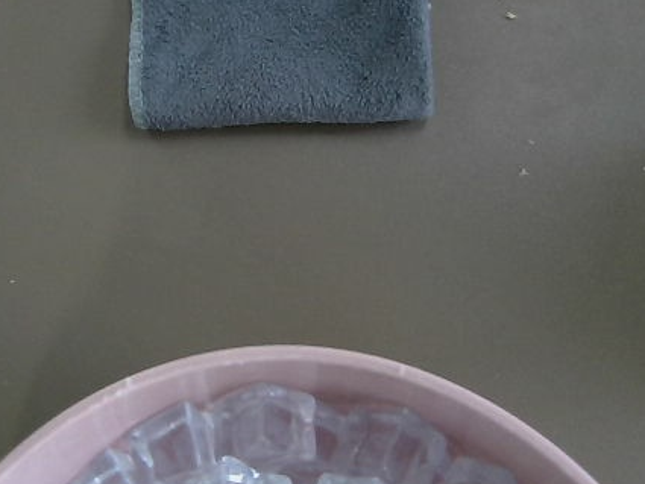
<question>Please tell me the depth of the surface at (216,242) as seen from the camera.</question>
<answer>28.0 cm.</answer>
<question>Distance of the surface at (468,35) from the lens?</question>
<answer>29.5 cm.</answer>
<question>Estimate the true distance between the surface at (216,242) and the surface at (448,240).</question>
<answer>9.2 cm.</answer>
